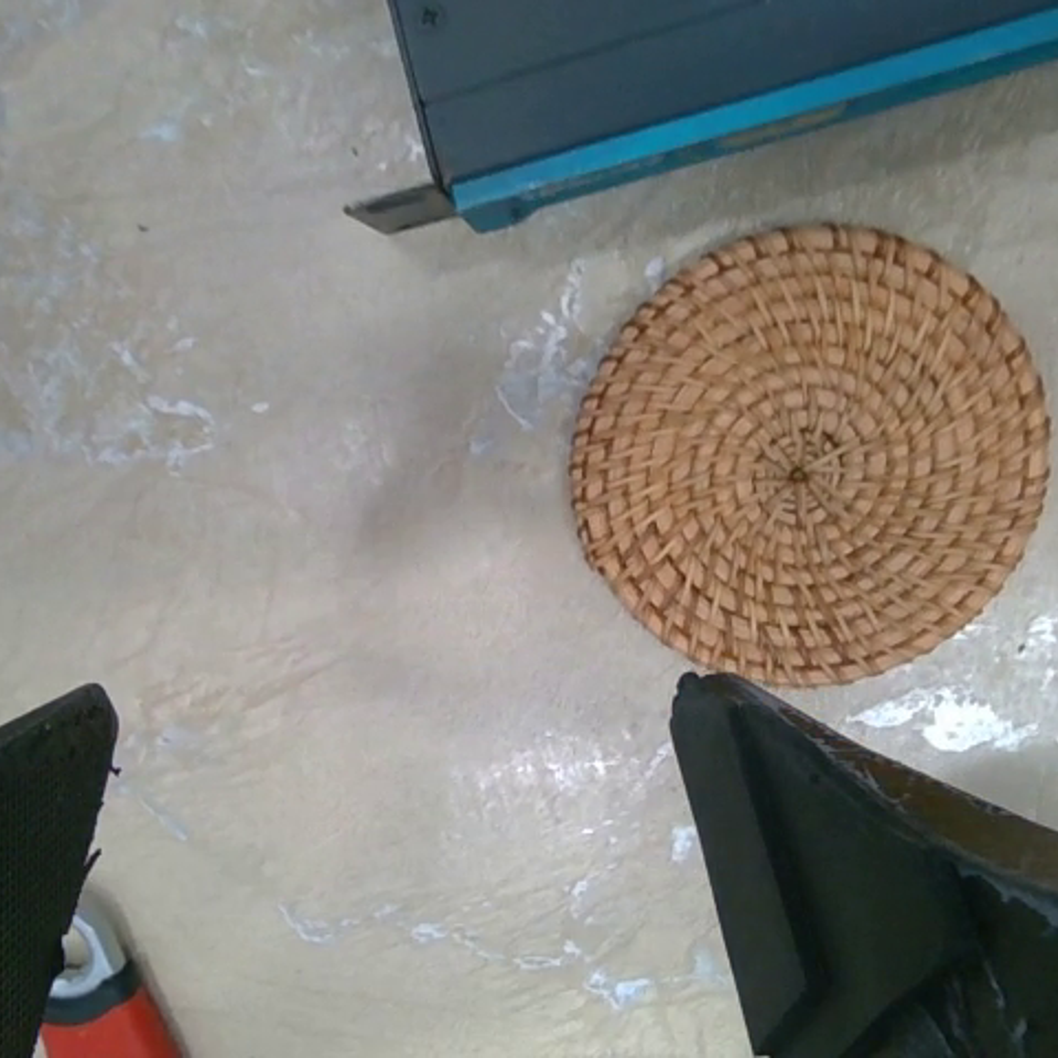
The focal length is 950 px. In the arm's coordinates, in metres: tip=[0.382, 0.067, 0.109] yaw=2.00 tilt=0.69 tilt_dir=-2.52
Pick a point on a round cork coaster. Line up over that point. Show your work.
Round cork coaster: pixel (812, 468)
Going straight down, the gripper lands at: (484, 579)
Offset right in the picture ≈ 0.076 m
Offset up in the picture ≈ 0.030 m
Picture right, in the arm's axes = (cos(yaw), sin(yaw)) = (cos(2.00), sin(2.00)) = (-0.416, 0.909)
Picture up, in the arm's axes = (-sin(yaw), cos(yaw)) = (-0.909, -0.416)
Move = offset right · picture right + offset up · picture up = 0.076 · (-0.416, 0.909) + 0.030 · (-0.909, -0.416) = (-0.059, 0.057) m
New position = tip + move = (0.382, 0.067) + (-0.059, 0.057) = (0.323, 0.124) m
Length of the move = √((-0.059)² + 0.057²) = 0.082 m
Lined up already (within 0.02 m)? 0.082 ≥ 0.02, so no
